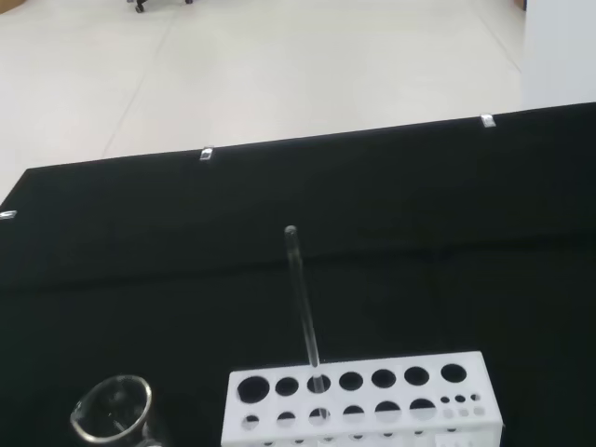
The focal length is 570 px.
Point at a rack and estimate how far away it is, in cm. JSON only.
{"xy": [358, 399], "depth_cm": 48.5}
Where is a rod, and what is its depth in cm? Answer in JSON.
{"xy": [303, 296], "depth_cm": 44.9}
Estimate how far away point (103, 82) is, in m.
3.152
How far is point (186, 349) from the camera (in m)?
0.671
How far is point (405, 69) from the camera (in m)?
2.832
